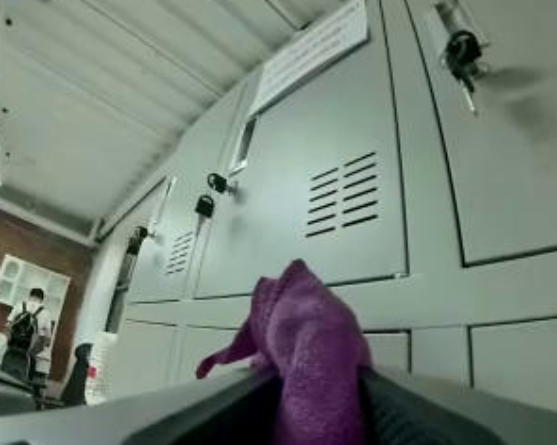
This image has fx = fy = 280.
Under 140 mm from the camera, the spot at (x=153, y=381)?
[A] No
[B] Yes
Answer:
A
What distance is the spot at (x=314, y=155) from the camera at?
[A] 160 mm
[B] 262 mm
Answer:
B
Could you estimate how far the spot at (x=129, y=342) is from the camera?
[A] 452 mm
[B] 97 mm
[C] 210 mm
[D] 45 mm
Answer:
A
What is the distance between the camera and the spot at (x=210, y=166)?
[A] 242 mm
[B] 463 mm
Answer:
B
Need to know the nearer one: the spot at (x=363, y=385) or the spot at (x=459, y=19).
[A] the spot at (x=459, y=19)
[B] the spot at (x=363, y=385)
Answer:
B
How far apart, point to point, are the spot at (x=153, y=381) and the spot at (x=129, y=342)?
[A] 239 mm
[B] 155 mm
Answer:
B
